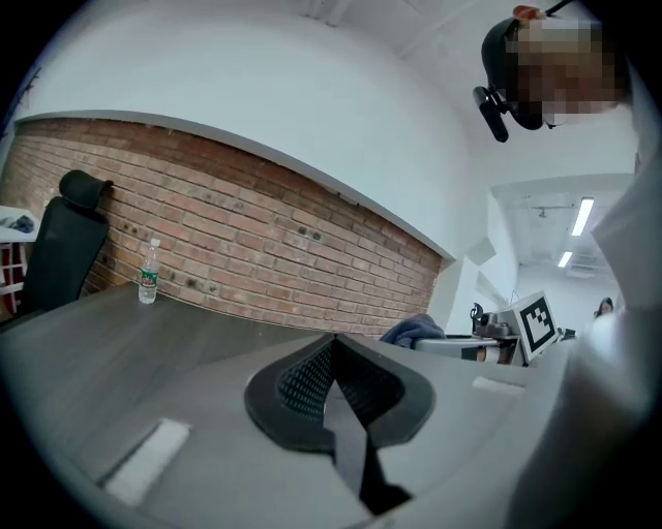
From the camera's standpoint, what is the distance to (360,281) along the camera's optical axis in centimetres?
83.2

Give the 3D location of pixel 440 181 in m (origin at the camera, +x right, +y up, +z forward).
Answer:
(0.724, 0.537, 0.873)

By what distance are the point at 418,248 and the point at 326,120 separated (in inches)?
37.35

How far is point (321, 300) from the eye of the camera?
2.442 ft

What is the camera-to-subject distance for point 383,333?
0.944 m

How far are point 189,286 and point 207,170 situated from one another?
1.577 feet

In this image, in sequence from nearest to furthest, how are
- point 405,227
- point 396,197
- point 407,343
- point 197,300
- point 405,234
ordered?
point 407,343 < point 197,300 < point 396,197 < point 405,227 < point 405,234

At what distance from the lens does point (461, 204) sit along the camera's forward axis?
1014mm

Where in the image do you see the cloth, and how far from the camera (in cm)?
[415,332], 17.3 cm

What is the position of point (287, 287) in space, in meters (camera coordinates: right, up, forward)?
(-0.206, -0.123, 0.670)

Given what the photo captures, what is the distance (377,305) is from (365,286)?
0.512 ft

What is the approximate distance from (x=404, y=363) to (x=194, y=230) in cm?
74.5

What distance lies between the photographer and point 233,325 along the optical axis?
1.664 feet

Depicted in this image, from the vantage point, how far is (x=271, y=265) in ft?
2.087

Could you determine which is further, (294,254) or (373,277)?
(373,277)

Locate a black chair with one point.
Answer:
(64,239)

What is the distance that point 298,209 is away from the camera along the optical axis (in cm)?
66.5

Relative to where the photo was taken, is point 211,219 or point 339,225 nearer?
point 211,219

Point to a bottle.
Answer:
(149,272)

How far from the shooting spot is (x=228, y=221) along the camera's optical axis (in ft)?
1.801
